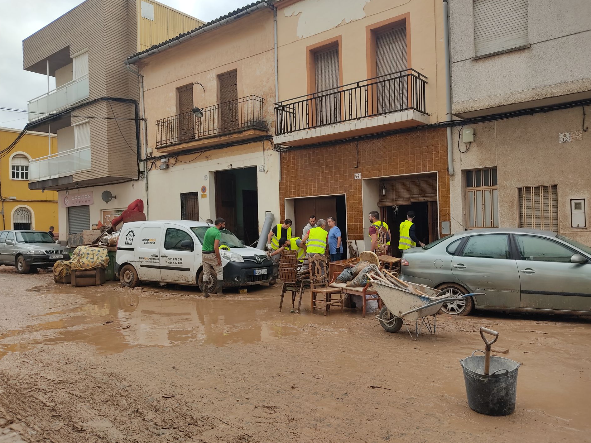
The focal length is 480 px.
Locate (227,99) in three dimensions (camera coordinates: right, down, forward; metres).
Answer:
(-2.36, -4.23, 16.48)

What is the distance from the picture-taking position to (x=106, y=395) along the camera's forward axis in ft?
14.8

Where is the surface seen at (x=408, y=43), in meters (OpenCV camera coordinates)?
(2.83, -4.46, 11.89)

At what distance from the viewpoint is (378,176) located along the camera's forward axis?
12.6m

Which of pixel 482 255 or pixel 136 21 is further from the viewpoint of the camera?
pixel 136 21

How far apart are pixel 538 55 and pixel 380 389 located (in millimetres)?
7832

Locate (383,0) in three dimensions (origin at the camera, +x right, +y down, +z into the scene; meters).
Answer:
(2.29, -5.72, 12.33)

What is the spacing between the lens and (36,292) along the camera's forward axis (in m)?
12.2

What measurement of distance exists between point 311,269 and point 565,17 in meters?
6.72

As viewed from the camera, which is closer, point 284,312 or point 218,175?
point 284,312

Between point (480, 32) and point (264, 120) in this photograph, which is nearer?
point (480, 32)

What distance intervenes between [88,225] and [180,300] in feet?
46.0

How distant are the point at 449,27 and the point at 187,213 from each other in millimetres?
11309

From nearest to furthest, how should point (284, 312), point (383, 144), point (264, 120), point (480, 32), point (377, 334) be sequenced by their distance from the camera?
point (377, 334) → point (284, 312) → point (480, 32) → point (383, 144) → point (264, 120)

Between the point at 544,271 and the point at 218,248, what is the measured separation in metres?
6.34

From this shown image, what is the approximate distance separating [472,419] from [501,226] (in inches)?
301

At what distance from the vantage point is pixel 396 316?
6533mm

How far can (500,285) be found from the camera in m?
7.54

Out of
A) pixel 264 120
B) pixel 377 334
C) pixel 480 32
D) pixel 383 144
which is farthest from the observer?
pixel 264 120

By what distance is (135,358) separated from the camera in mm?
5863

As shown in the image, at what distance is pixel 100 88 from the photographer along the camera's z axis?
1957 centimetres

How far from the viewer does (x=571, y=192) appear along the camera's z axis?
378 inches

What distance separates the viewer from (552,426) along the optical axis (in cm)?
368
